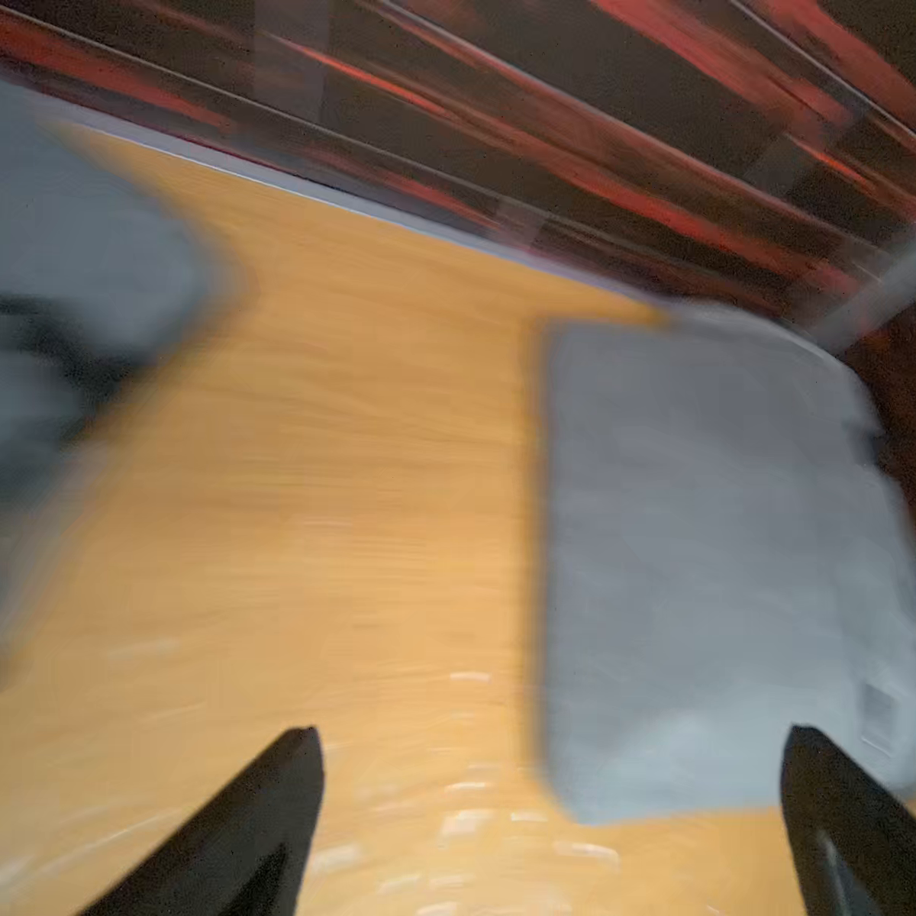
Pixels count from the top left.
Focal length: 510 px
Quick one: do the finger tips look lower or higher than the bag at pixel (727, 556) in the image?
lower
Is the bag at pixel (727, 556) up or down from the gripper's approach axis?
down
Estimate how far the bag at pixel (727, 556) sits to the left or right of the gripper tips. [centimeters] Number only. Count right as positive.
+17.0
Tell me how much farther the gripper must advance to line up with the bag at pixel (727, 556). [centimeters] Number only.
28.9
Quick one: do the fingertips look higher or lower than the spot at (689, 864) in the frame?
higher
